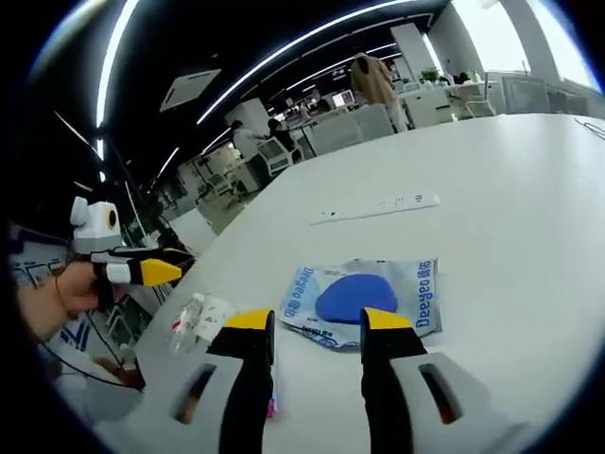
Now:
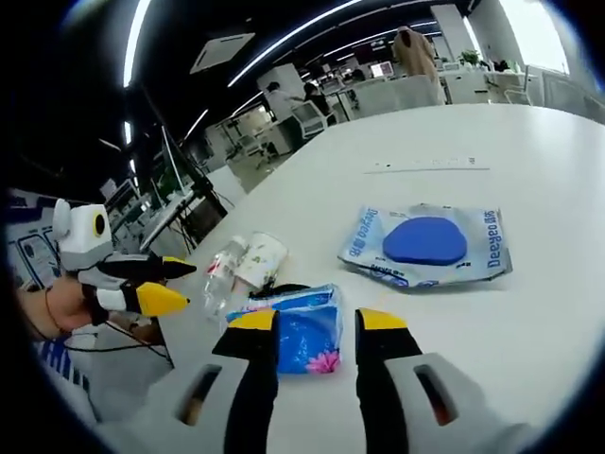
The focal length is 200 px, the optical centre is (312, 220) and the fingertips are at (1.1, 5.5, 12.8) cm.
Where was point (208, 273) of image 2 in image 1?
[173, 329]
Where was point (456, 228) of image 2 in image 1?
[387, 285]
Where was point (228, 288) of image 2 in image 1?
[191, 342]
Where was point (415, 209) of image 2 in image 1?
[349, 265]
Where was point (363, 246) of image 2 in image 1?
[298, 307]
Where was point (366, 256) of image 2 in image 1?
[299, 317]
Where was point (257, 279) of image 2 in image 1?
[211, 336]
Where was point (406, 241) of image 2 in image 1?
[337, 301]
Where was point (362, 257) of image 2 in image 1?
[296, 318]
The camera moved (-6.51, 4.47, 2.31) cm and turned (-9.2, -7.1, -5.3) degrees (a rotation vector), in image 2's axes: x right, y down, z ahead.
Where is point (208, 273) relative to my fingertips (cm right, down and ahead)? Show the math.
Match in image 1: (173, 329)
Lens distortion: too large to triangulate
Estimated depth ≈ 30.6 cm
Right of the camera ≈ -18.2 cm
Down from the camera ≈ 9.4 cm
From the fingertips = (right, down, depth) − fingertips = (-18.2, 9.4, 30.6) − (1.1, 5.5, 12.8) = (-19.3, 3.9, 17.8) cm
Is that point where the fingertips would close? no
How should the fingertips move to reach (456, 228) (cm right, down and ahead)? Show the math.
Match in image 1: (387, 285)
Lens distortion: too large to triangulate
Estimated depth ≈ 20.5 cm
Right of the camera ≈ 18.1 cm
Down from the camera ≈ 1.0 cm
From the fingertips = (right, down, depth) − fingertips = (18.1, 1.0, 20.5) − (1.1, 5.5, 12.8) = (17.0, -4.5, 7.7) cm
Is that point where the fingertips would close? no
